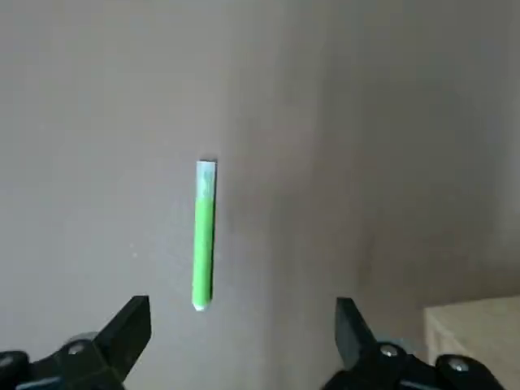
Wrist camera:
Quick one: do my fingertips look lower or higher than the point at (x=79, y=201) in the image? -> lower
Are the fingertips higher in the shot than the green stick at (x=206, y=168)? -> no
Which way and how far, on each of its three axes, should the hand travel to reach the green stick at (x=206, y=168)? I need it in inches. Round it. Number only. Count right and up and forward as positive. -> -2, 2, 5
